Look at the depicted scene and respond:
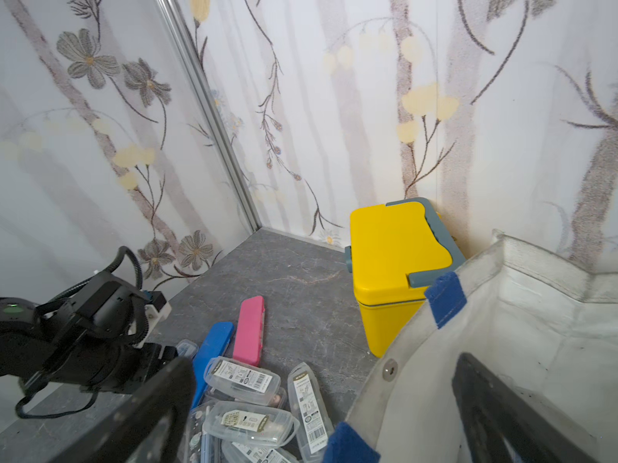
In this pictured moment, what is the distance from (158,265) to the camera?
0.74 m

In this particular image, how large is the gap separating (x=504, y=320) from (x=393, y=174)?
1.005 feet

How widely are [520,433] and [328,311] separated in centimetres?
49.5

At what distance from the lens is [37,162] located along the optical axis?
0.53 meters

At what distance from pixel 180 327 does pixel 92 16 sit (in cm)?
65.2

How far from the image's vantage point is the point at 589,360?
229 mm

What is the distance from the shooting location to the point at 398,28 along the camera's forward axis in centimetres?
38.7

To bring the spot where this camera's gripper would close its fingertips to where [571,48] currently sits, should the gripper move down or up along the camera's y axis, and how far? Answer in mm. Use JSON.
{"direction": "up", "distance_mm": 245}

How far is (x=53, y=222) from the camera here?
0.57 meters

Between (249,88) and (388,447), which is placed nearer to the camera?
(388,447)

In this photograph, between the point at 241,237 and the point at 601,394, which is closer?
the point at 601,394

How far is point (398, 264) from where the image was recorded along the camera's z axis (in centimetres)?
37.8

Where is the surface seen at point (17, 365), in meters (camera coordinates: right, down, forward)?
(-0.306, 0.131, 0.291)

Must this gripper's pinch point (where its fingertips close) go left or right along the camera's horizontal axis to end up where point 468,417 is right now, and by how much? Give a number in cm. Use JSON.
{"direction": "right", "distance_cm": 4.9}

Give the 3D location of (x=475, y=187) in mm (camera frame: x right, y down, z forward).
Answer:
(277, -69, 419)

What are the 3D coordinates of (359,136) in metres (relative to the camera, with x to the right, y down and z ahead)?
(0.104, -0.180, 0.520)

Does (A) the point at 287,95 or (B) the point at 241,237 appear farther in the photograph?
(B) the point at 241,237

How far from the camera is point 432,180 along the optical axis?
0.47 m

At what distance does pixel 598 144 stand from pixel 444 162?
181 mm

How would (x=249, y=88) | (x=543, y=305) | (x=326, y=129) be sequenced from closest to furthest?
(x=543, y=305) → (x=326, y=129) → (x=249, y=88)

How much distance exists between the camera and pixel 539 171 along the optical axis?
1.160ft

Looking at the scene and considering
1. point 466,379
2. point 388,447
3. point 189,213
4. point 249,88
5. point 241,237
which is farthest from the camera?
point 241,237

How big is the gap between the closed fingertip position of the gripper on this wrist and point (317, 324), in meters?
0.45

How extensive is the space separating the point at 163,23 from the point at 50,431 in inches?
32.80

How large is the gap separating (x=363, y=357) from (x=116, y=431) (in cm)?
43.0

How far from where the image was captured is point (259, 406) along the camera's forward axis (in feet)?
1.29

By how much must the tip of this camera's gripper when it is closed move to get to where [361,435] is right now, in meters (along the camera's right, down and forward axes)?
(0.030, 0.072, 0.071)
